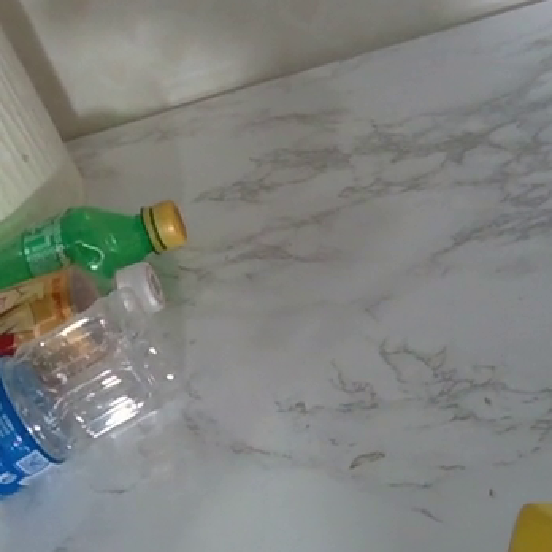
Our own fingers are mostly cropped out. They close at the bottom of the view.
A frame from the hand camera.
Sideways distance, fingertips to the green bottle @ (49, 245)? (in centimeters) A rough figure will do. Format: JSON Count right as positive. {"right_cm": -10}
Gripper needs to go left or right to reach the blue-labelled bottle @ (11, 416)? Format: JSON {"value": "left"}
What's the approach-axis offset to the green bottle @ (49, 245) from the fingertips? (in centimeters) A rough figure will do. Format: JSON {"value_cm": 29}
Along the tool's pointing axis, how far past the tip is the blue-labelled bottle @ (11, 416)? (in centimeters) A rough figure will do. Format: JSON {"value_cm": 16}
